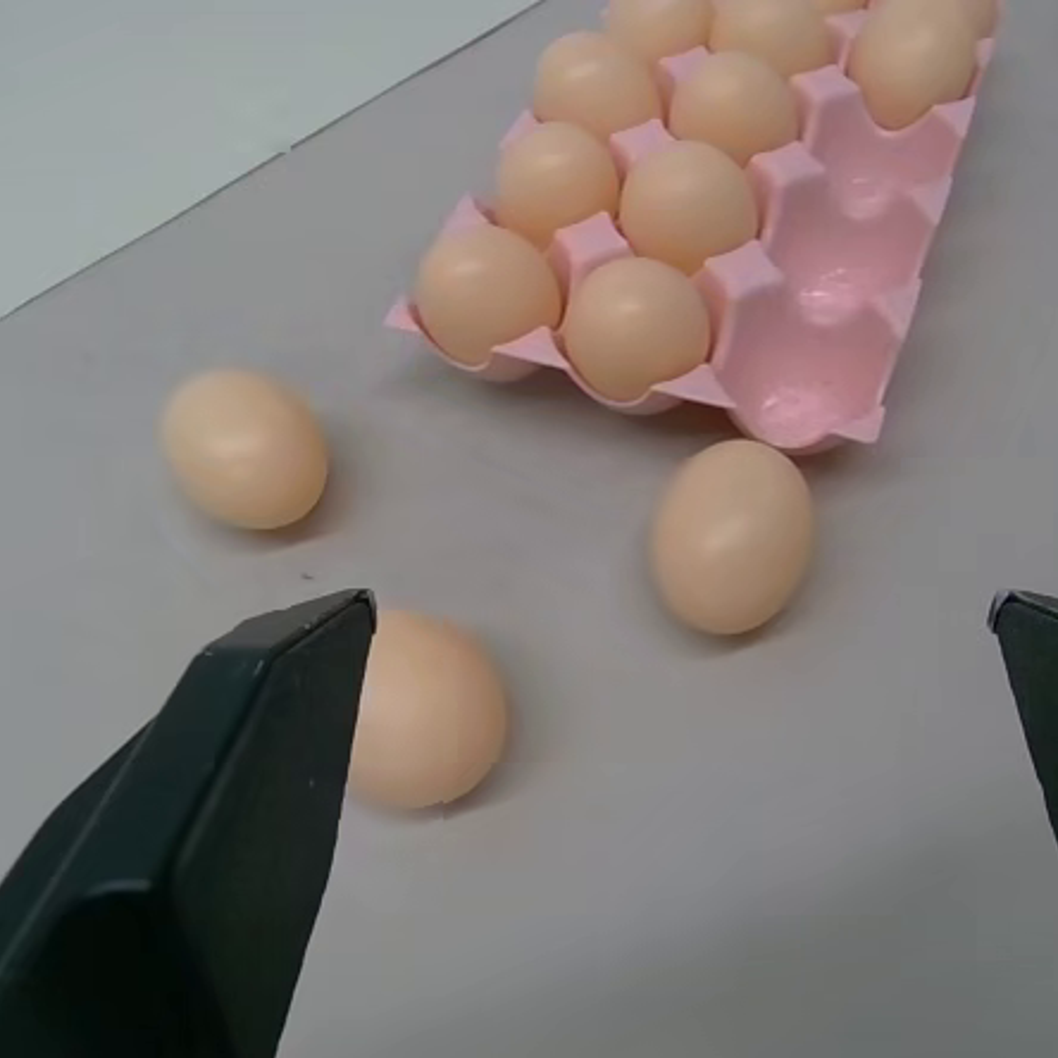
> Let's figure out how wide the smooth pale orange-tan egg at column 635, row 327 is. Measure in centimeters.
I'd estimate 3.6 centimeters.
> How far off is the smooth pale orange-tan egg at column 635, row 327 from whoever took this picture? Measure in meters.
Roughly 0.232 meters from the viewpoint.
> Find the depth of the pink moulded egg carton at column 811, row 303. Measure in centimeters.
Close to 27.3 centimeters.
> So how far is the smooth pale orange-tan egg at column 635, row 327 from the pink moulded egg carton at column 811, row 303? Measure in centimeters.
Close to 7.0 centimeters.
